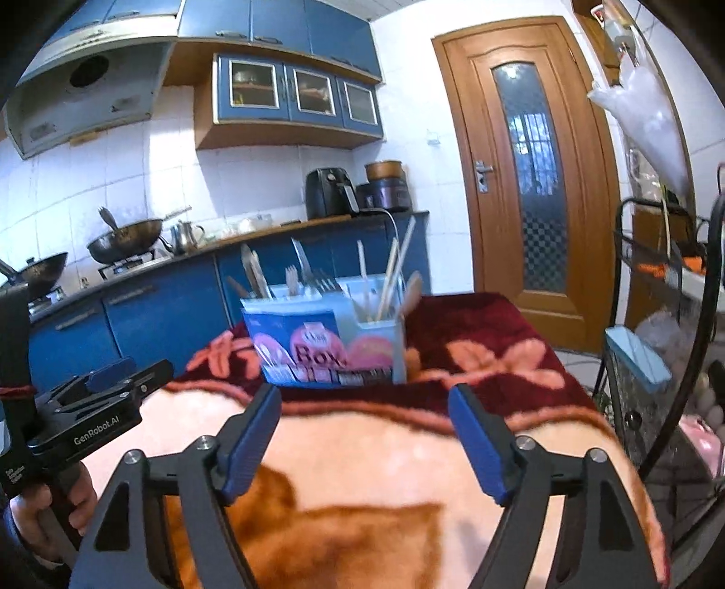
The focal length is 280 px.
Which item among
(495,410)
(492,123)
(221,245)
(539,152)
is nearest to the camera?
(495,410)

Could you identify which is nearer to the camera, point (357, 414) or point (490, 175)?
point (357, 414)

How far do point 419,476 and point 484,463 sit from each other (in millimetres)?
130

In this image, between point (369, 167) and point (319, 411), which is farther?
point (369, 167)

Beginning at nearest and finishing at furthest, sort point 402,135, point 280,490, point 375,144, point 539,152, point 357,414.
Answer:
point 280,490 → point 357,414 → point 539,152 → point 402,135 → point 375,144

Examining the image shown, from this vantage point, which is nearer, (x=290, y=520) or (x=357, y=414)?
(x=290, y=520)

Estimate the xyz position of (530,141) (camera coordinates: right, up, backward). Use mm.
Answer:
(839, 872, -1008)

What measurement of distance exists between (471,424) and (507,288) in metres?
1.521

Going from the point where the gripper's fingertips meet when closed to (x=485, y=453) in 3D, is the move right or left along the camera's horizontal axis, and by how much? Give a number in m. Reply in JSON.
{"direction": "right", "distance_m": 0.037}

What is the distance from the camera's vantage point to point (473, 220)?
1.385 metres

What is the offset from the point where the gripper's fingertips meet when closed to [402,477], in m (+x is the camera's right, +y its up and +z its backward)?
(0.028, -0.087, -0.053)

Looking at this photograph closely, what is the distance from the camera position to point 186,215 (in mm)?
1038

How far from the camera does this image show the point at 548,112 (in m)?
0.867

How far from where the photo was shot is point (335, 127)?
123.6cm

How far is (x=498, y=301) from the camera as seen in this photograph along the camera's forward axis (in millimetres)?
492

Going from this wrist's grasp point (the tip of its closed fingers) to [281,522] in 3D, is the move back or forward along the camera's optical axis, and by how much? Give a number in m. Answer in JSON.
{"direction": "forward", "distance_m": 0.021}

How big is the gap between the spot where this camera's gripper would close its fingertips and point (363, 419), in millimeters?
140

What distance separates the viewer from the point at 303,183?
148.6 centimetres

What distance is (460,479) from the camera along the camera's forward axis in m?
0.169

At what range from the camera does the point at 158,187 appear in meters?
0.905

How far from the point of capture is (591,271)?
40.62 inches

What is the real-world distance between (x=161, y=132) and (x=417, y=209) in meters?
1.506

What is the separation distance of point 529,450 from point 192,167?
1.478 meters

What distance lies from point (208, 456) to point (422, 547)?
0.467 feet

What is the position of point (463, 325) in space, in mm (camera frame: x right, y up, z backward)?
(158, -17, -422)

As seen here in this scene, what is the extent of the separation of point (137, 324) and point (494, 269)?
1607mm

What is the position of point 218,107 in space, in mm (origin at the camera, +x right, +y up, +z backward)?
(-587, 841, -776)
